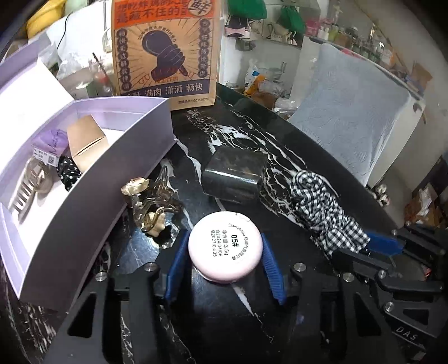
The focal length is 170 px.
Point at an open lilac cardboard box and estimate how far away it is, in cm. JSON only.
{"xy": [95, 196], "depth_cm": 10.0}
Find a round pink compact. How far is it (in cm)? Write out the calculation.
Pixel: (225, 249)
Opposite edges: (195, 267), (255, 224)
Span in pixels = √((255 - 195)² + (267 - 224)²) = 74 px
Real span ≈ 4.7 cm
Distance from the camera = focal length × real span / span in pixels = 170 × 4.7 / 74 = 10.8 cm
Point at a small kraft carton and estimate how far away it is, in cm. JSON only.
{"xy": [87, 141], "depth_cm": 13.4}
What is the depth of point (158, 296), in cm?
6.2
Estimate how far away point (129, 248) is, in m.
0.117
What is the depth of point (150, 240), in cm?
12.4
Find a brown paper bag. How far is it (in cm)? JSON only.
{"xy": [165, 53], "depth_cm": 17.1}
